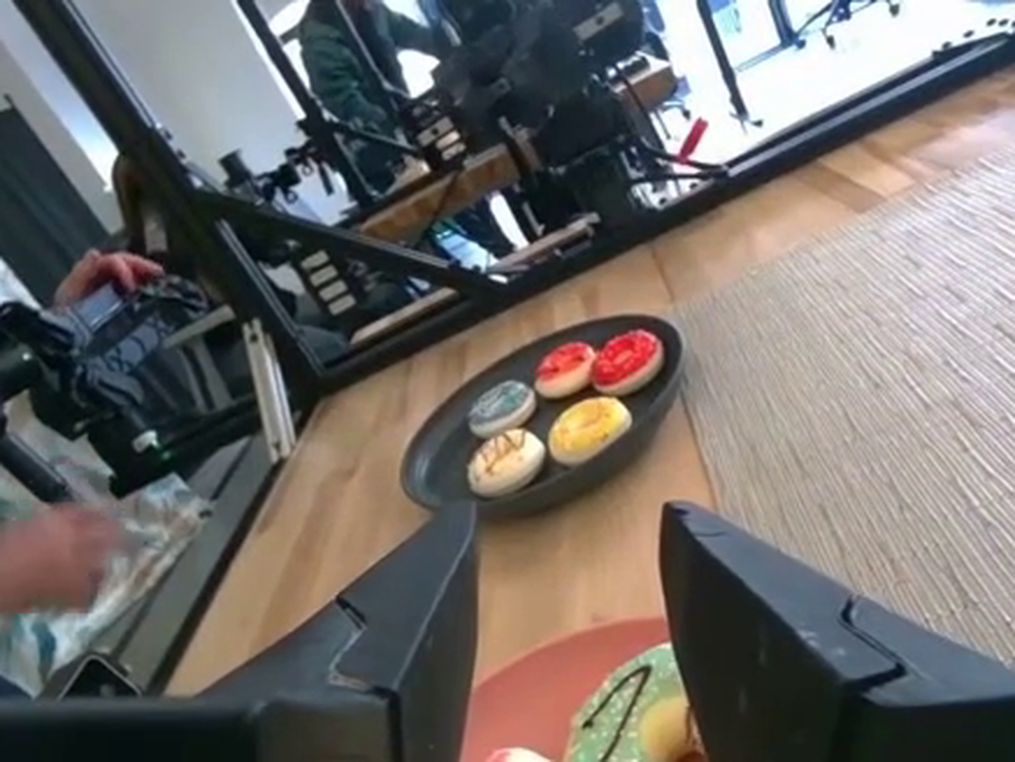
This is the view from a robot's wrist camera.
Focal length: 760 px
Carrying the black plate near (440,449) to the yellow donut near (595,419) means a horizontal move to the right in the frame.
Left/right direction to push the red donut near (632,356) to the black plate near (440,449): left.
